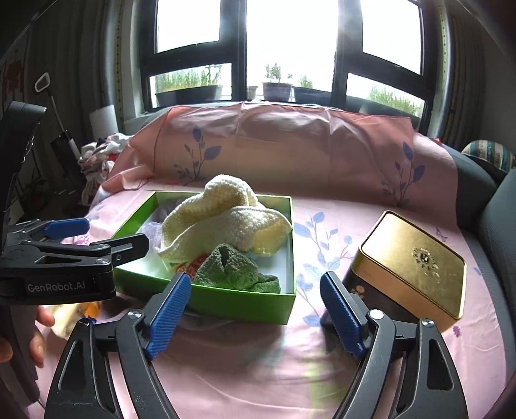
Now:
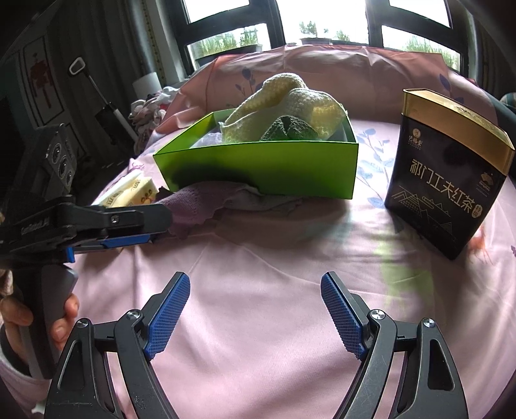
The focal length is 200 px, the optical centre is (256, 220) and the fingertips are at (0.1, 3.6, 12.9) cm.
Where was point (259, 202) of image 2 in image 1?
[199, 324]
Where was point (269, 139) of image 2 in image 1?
[206, 275]
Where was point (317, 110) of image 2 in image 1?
[261, 231]
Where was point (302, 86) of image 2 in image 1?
[246, 202]
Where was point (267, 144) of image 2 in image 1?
[203, 289]
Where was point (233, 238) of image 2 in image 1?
[179, 359]
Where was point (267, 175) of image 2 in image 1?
[205, 305]
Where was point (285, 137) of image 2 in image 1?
[223, 274]
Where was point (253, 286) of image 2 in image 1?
[200, 402]
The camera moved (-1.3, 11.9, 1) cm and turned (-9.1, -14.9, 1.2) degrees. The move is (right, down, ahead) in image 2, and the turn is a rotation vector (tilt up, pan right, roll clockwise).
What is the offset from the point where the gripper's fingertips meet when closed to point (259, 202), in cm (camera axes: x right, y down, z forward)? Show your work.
Same point in image 1: (199, 324)
Lens distortion: too large to triangulate
Estimated depth ≈ 24.4 cm
Right of the camera ≈ 0.5 cm
Down from the camera ≈ -2.3 cm
From the fingertips = (right, down, depth) − fingertips = (0.5, -2.3, 24.4) − (0.1, 3.6, 12.9) = (0.4, -5.9, 11.5) cm
Is that point where the fingertips would close? no
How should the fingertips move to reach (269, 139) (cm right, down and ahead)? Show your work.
Same point in image 1: (206, 275)
Lens distortion: too large to triangulate
Estimated depth ≈ 21.4 cm
Right of the camera ≈ 1.6 cm
Down from the camera ≈ -9.3 cm
From the fingertips = (right, down, depth) − fingertips = (1.6, -9.3, 21.4) − (0.1, 3.6, 12.9) = (1.5, -12.9, 8.5) cm
Is that point where the fingertips would close? no
